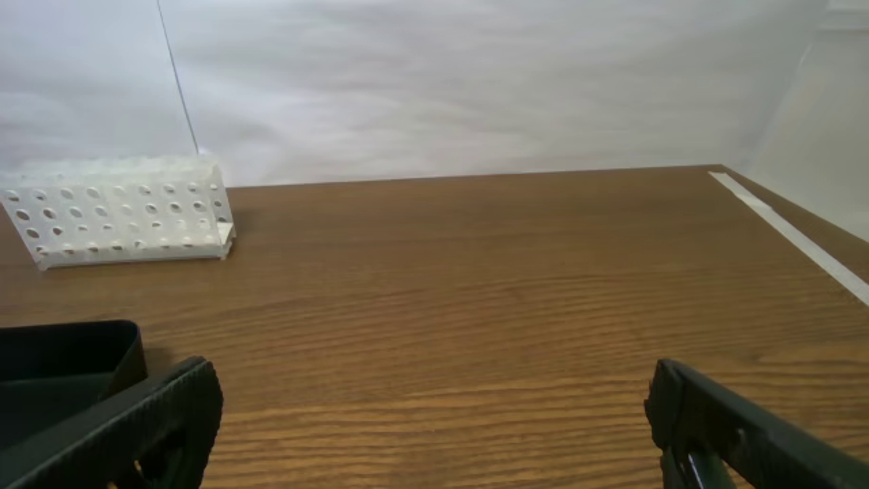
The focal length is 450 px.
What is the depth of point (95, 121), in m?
0.54
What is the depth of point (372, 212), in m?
0.55
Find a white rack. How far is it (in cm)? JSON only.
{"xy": [131, 209], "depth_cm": 41.6}
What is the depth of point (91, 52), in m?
0.50
